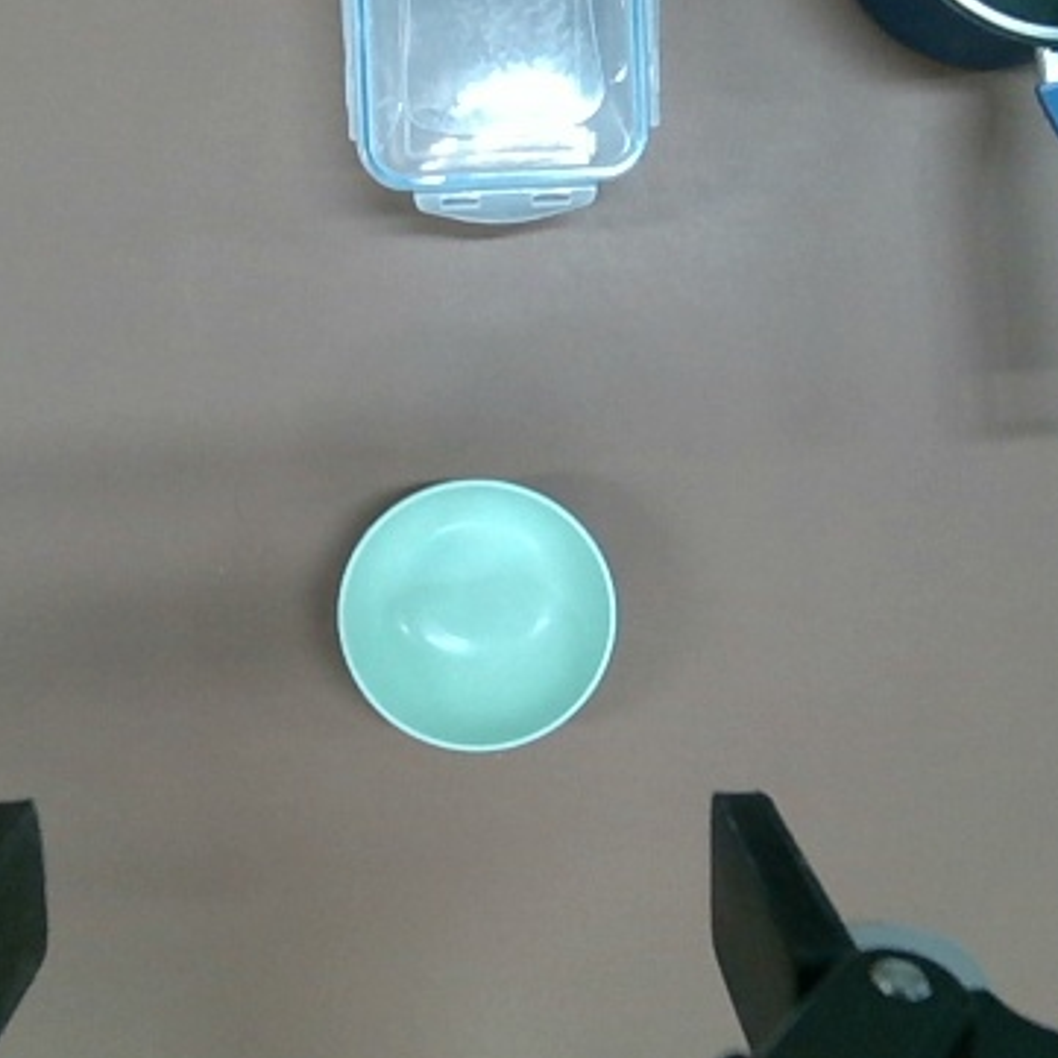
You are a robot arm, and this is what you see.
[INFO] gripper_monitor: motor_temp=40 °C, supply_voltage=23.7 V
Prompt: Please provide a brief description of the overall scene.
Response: A pale green bowl rests on a plain brownish-grey surface, with a clear rectangular container with blue edging above it. Part of a dark blue pan-like vessel is visible in the upper right corner. Dark gripper fingers appear at the lower left and lower right, and a rounded grey object is partly hidden behind the right one.

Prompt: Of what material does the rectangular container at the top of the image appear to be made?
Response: Clear plastic

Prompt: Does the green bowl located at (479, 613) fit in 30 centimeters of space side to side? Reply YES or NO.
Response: YES

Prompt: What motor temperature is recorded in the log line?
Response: 40 °C

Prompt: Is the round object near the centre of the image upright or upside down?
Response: Upright

